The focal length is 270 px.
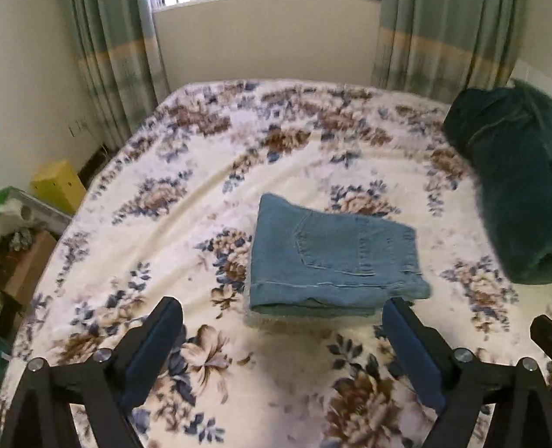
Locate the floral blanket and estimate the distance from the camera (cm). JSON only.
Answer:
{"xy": [200, 198], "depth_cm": 68.5}

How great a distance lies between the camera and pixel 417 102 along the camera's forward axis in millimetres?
1076

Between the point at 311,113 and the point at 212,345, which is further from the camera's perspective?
the point at 311,113

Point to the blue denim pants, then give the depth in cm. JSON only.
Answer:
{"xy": [331, 263], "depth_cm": 43.9}

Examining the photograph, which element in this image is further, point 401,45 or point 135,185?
point 401,45

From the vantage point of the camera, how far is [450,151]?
814mm

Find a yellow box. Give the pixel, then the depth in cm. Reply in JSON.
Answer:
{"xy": [59, 185], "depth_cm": 107.6}

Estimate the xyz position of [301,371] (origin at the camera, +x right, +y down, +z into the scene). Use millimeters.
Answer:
(43, 256, 413)

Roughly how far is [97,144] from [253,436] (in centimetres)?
210.9

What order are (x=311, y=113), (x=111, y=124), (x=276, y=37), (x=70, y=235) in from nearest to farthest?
(x=70, y=235) → (x=311, y=113) → (x=276, y=37) → (x=111, y=124)

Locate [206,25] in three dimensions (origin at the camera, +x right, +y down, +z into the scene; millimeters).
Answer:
(-403, -1138, 1187)

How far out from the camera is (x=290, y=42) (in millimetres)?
1246

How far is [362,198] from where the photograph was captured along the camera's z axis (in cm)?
68.2

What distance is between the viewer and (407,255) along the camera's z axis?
0.460 m

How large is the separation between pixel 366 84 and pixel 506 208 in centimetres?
118.3

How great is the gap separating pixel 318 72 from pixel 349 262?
4.357 feet

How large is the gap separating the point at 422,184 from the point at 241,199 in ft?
1.738

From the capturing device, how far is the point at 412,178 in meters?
0.728

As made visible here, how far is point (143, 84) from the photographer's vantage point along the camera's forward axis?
4.427 feet

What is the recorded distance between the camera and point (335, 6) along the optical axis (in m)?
1.049

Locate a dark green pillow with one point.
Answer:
(540,189)
